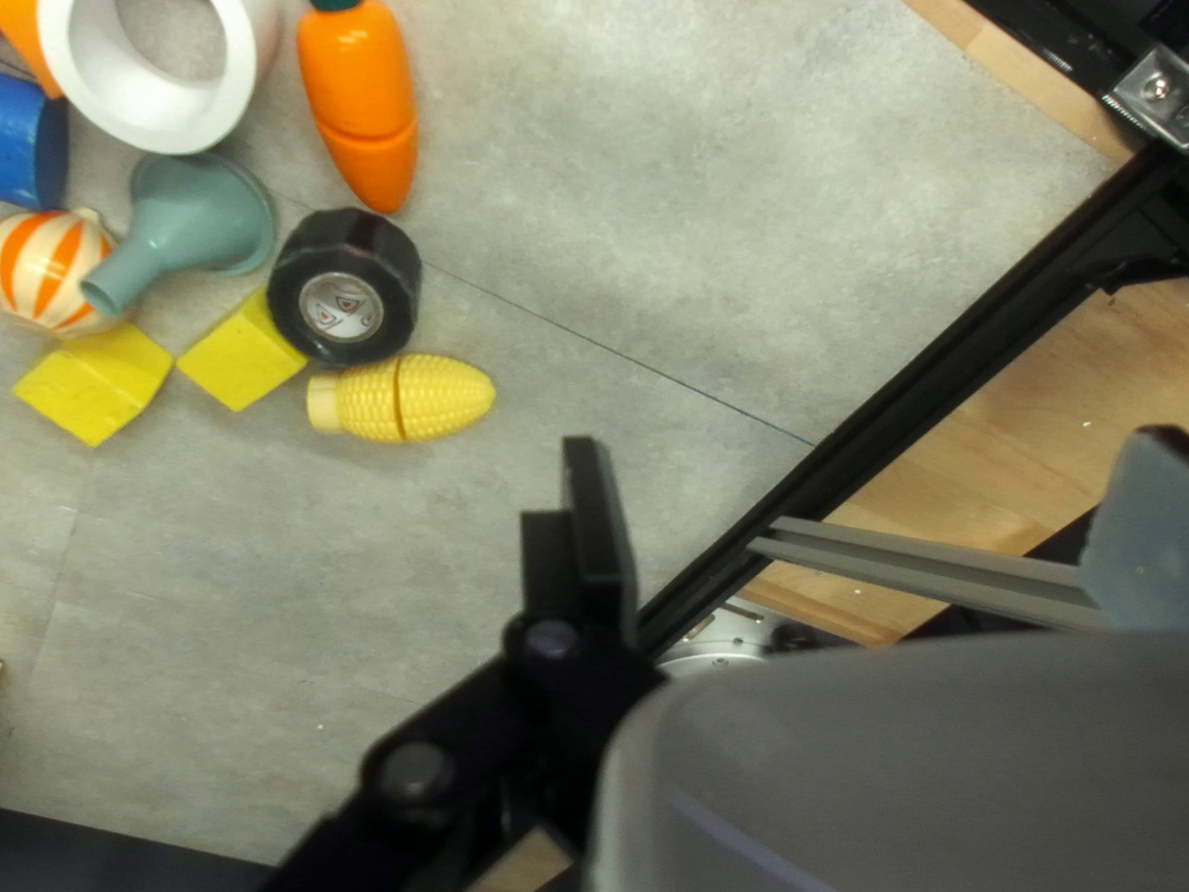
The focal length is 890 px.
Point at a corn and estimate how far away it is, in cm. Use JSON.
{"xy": [407, 399], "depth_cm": 36.7}
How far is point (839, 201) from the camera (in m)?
0.335
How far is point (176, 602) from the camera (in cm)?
52.7
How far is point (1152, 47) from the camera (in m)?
0.293
